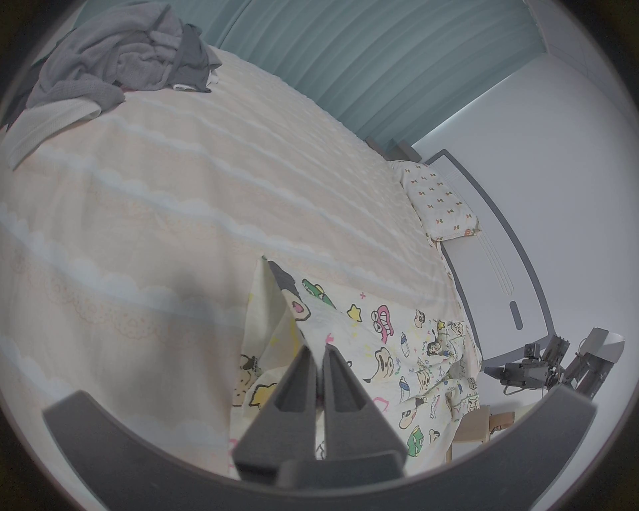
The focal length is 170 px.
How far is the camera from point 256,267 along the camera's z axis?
137mm

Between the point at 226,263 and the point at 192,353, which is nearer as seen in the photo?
the point at 192,353

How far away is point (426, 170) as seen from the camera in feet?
3.348

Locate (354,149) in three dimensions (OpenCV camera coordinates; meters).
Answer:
(0.149, -0.445, 0.644)

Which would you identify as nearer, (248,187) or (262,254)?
(262,254)

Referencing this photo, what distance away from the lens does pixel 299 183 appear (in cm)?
24.0

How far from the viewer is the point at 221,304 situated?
10.6cm

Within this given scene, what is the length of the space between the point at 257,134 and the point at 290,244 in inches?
8.17

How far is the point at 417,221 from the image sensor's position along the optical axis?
2.514ft

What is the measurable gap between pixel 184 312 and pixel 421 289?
44.0cm

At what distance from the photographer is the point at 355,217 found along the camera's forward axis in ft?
0.998

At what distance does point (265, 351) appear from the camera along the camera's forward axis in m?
0.103

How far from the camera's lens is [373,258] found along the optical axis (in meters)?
0.276

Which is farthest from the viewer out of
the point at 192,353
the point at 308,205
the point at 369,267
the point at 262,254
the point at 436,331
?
the point at 436,331

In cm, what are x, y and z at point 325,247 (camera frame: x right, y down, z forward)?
(0.9, -1.0, 20.9)

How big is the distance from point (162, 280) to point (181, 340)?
0.040 metres

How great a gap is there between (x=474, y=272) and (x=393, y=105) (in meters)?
1.351

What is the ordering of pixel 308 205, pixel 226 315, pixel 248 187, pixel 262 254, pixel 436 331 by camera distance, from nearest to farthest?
pixel 226 315, pixel 262 254, pixel 248 187, pixel 308 205, pixel 436 331

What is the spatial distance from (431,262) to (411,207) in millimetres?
376

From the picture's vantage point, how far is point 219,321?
0.100 m

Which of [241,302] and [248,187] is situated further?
[248,187]

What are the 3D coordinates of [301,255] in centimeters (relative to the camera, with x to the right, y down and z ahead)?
(-1.8, 0.0, 17.7)

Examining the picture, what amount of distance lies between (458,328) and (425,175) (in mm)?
1030
